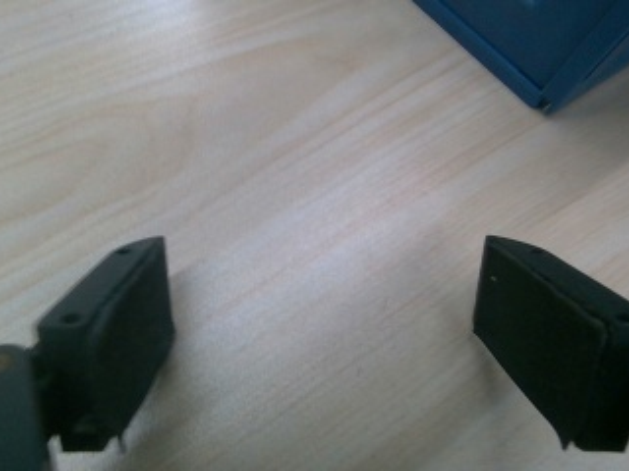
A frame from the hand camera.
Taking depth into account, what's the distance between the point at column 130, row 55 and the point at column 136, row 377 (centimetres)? 11
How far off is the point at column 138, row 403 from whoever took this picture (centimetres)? 7
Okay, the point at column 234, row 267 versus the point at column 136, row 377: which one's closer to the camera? point at column 136, row 377
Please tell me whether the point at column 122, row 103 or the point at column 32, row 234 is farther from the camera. point at column 122, row 103
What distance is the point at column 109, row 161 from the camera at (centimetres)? 12
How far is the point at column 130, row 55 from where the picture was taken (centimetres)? 14
